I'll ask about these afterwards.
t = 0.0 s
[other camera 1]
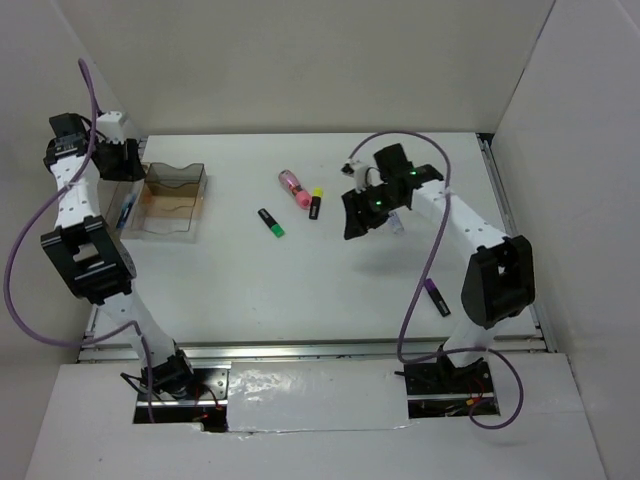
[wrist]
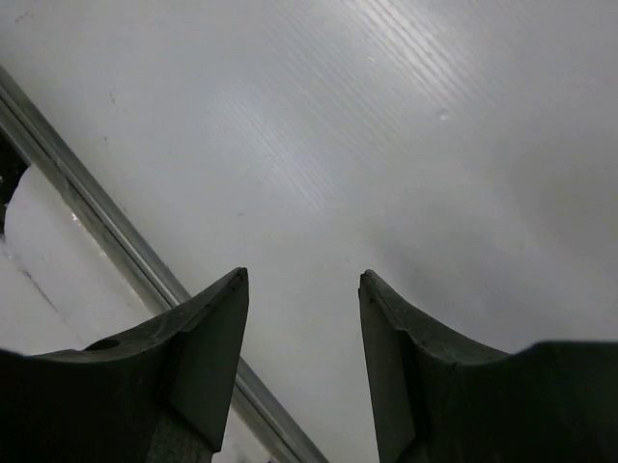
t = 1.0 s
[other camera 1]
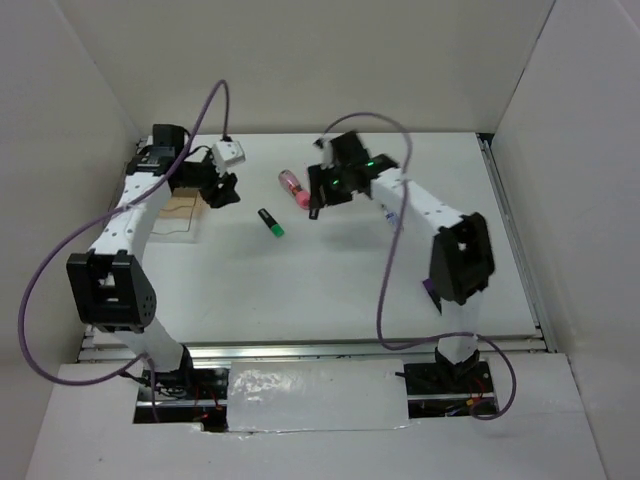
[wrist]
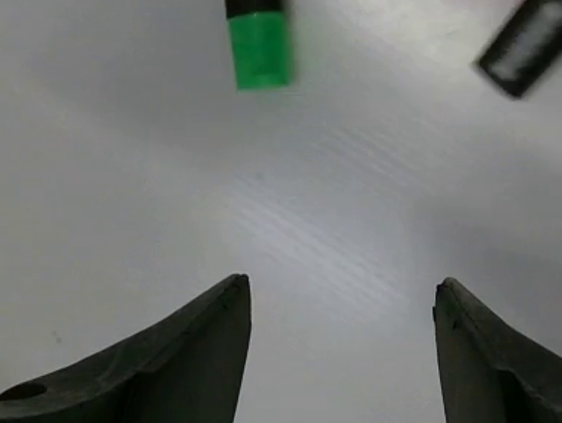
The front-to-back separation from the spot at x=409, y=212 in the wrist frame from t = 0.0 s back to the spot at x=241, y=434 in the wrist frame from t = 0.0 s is 12.6 centimeters.
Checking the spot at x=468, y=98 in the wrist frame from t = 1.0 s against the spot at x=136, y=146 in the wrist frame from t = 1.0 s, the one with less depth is the spot at x=468, y=98 in the wrist frame from t = 1.0 s.
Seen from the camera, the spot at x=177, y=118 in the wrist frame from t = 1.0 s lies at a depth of 30.8 centimeters.
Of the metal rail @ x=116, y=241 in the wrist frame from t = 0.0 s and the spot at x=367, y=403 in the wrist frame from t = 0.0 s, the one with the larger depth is the metal rail @ x=116, y=241 in the wrist frame from t = 0.0 s.
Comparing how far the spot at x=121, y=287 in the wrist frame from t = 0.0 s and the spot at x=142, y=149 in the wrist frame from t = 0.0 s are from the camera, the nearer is the spot at x=142, y=149 in the wrist frame from t = 0.0 s.
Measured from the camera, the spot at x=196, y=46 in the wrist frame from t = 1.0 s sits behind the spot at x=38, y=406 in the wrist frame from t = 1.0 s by 22.2 centimeters.
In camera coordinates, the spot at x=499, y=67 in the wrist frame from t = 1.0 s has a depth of 22.1 centimeters.
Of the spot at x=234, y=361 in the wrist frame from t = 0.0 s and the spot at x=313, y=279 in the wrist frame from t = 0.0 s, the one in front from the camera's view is the spot at x=234, y=361 in the wrist frame from t = 0.0 s.
